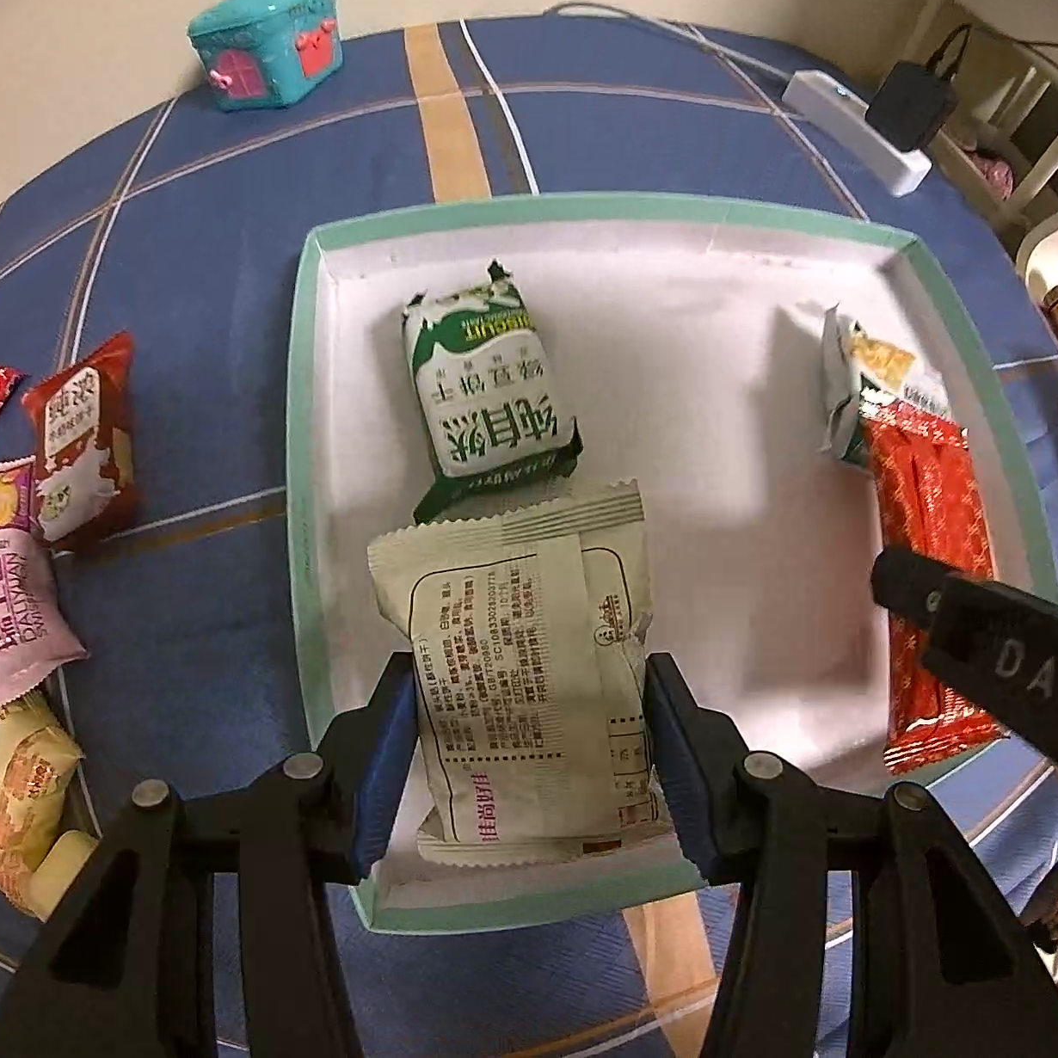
The estimated width of the pale packet at (521, 613) is 5 cm.
The z-distance from the camera to the pale packet at (521, 613) is 10 cm.
